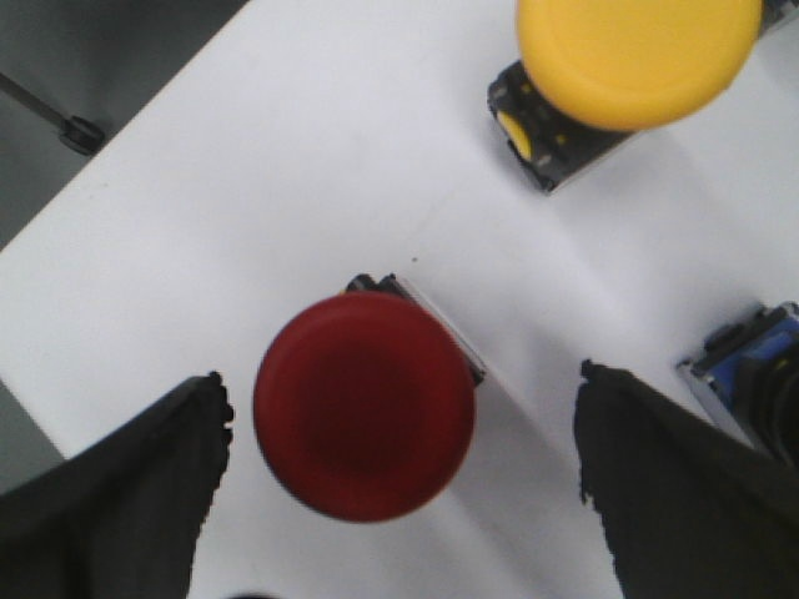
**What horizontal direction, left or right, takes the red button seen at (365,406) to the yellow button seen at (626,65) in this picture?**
Right

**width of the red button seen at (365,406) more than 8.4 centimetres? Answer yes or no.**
No

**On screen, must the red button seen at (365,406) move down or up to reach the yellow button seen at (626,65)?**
Up

